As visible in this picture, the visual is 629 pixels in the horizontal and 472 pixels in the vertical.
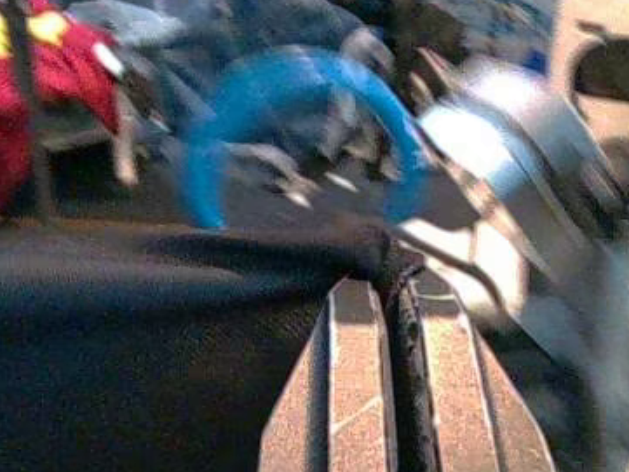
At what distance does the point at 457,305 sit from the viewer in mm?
90

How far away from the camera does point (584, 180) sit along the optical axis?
17.9 cm

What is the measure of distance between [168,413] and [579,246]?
0.115 m

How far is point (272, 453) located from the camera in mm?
75

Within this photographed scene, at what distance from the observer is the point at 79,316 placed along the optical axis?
12.4 centimetres

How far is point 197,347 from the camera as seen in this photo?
0.115 meters

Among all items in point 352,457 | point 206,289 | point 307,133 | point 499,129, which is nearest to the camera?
point 352,457

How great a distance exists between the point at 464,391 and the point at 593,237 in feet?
0.396

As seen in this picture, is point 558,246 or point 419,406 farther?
point 558,246

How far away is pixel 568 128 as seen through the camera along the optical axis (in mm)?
179

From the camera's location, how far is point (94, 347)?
0.400 ft

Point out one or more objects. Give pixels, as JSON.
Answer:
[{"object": "blue hook", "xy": [284, 101]}]

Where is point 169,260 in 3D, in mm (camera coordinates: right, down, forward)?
(-24, 4, 119)

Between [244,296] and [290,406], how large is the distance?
1.42 inches

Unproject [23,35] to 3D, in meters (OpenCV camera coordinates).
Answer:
(-0.401, -0.277, 0.963)

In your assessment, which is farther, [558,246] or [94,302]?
[558,246]

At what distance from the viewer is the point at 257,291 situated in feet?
0.371
